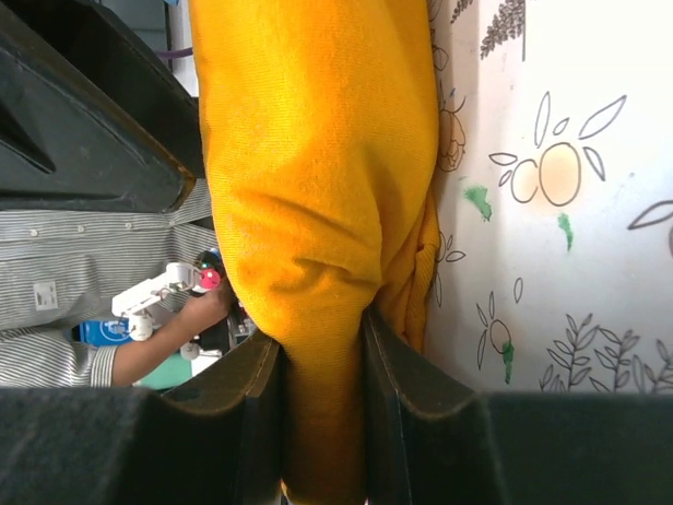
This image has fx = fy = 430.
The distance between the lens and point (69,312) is 0.924 m.
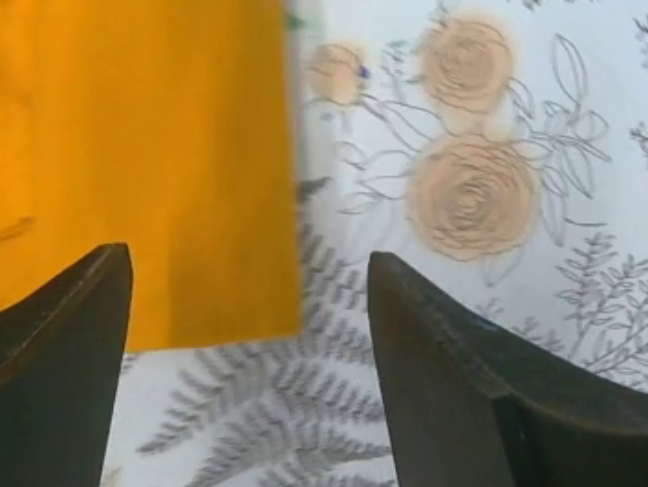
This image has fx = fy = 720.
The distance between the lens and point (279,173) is 0.205 m.
